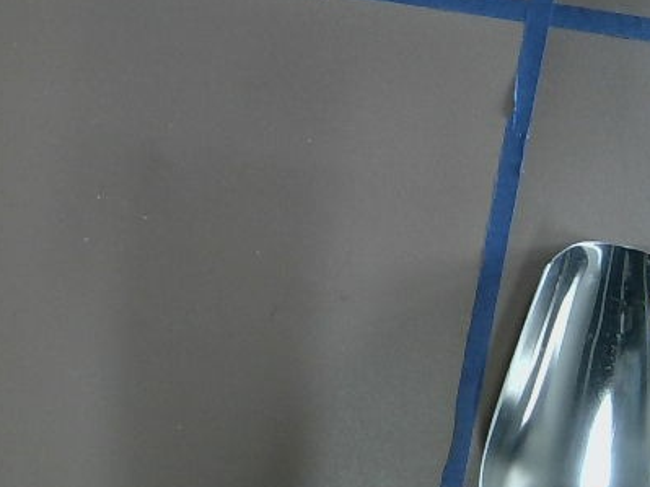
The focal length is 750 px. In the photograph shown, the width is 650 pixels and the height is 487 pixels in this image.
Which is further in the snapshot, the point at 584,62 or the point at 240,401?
the point at 240,401

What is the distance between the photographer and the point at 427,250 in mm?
338

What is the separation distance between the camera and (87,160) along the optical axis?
34.4 centimetres

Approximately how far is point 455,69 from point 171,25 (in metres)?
0.13

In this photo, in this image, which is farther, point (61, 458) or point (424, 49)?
point (61, 458)

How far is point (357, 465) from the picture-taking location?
349 mm

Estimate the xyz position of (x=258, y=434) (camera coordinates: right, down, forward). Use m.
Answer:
(-0.031, 0.088, 0.350)

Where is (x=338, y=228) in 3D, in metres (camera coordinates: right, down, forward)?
(0.006, -0.007, 0.340)

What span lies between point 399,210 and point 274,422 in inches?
4.46

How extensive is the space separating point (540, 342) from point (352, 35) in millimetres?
158

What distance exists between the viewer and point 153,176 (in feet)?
1.13

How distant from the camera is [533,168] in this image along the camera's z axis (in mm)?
332

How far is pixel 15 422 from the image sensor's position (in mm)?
357

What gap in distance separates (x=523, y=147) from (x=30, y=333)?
0.24 meters

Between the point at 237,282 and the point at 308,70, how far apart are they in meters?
0.10

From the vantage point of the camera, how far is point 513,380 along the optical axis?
1.076ft

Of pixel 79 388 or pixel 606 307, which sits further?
pixel 79 388

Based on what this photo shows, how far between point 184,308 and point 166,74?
10.7 cm

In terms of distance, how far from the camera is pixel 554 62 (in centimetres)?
32.8

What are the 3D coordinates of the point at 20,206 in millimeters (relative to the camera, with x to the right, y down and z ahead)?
(-140, -17, 348)

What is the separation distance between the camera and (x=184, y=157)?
13.44 inches
